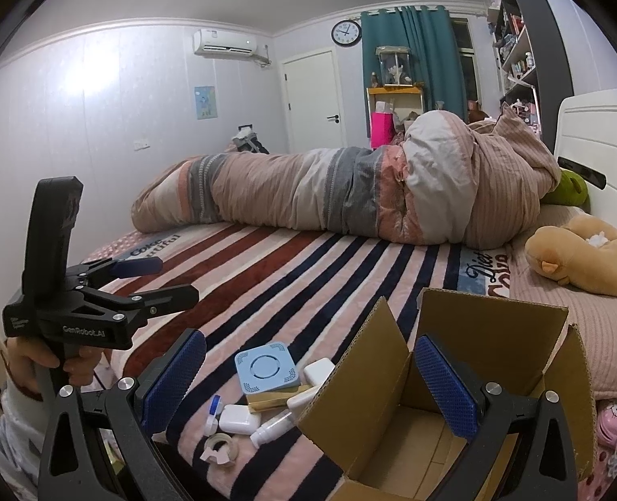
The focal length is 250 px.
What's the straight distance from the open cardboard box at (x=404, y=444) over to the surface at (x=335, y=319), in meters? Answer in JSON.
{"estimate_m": 0.25}
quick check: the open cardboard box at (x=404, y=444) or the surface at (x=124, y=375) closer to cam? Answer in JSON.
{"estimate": "open cardboard box at (x=404, y=444)"}
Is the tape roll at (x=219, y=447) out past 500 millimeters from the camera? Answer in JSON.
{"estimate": false}
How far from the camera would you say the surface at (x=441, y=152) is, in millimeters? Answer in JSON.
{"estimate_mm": 476}
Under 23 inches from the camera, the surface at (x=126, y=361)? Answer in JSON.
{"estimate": true}
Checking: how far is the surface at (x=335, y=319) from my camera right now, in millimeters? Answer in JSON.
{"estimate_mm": 422}
